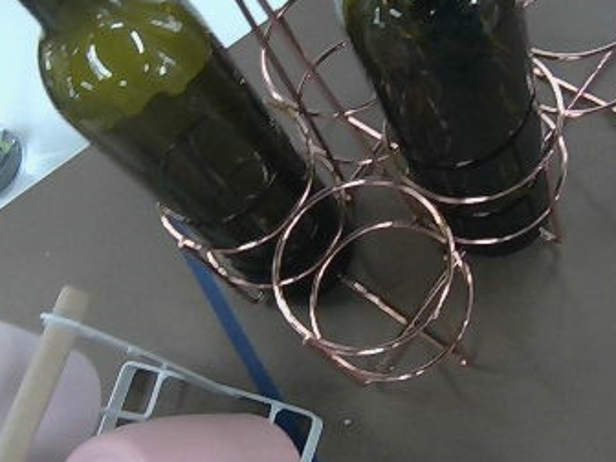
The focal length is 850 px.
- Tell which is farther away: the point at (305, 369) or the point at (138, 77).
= point at (305, 369)
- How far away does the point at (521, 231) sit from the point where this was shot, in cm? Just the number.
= 46.3
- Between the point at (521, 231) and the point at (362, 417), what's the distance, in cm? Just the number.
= 13.9
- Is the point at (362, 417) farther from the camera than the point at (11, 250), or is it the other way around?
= point at (11, 250)
